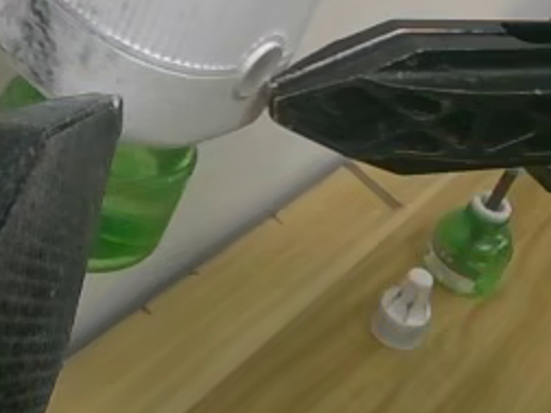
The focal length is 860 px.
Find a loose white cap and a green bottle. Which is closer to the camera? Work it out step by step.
Loose white cap: pixel (403, 311), depth ≈ 41.5 cm
Green bottle: pixel (130, 204), depth ≈ 17.8 cm
Compare the depths: 17.8 < 41.5
Closer: green bottle
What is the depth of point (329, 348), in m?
0.400
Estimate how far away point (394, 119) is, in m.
0.161
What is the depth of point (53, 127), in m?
0.082
